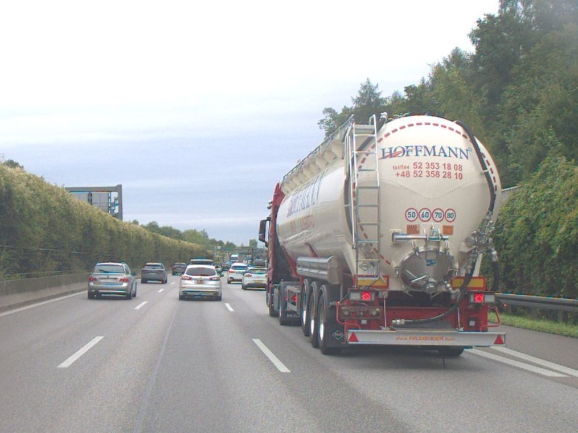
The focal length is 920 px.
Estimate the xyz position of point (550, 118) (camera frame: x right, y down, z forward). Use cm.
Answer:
(894, -319, 3257)

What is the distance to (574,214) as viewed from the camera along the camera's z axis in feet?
86.0

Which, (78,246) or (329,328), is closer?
(329,328)

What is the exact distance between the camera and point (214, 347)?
54.9 feet

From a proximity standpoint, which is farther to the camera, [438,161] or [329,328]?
[329,328]

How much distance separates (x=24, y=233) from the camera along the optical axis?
34.7m

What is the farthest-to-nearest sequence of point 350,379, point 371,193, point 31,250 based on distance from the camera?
point 31,250 > point 371,193 > point 350,379

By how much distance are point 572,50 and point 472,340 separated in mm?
27970

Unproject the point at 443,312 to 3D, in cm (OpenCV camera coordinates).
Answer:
(227, 135, 1374)

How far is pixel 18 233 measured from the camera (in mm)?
33945

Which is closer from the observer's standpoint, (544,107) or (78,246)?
(544,107)

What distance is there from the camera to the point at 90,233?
180ft

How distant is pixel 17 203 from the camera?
3176 cm

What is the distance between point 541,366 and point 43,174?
30618 millimetres

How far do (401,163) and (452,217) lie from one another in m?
1.01

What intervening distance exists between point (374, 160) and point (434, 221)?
117 cm

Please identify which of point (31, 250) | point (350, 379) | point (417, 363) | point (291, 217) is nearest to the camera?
point (350, 379)

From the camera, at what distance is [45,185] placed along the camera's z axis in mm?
40676

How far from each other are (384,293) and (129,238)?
67080 mm

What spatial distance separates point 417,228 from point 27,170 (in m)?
27.7

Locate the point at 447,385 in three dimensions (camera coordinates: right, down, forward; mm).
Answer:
(2029, 2083, 11983)

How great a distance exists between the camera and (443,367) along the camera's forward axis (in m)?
13.8

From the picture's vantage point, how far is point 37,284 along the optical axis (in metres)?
34.8
